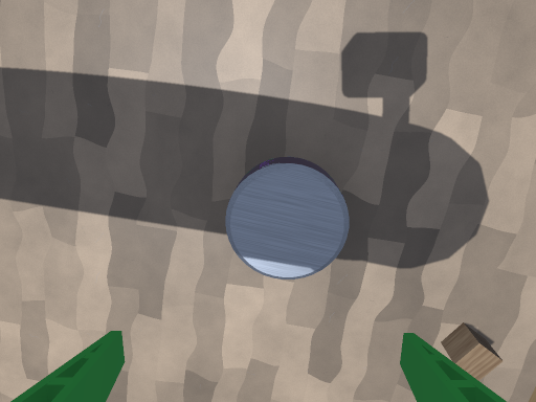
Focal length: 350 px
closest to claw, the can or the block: the can
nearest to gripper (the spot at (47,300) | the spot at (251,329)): the spot at (251,329)
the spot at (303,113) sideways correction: right by 28 millimeters
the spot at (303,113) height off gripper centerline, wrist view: up by 79 millimeters
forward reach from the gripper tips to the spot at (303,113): 150 millimeters
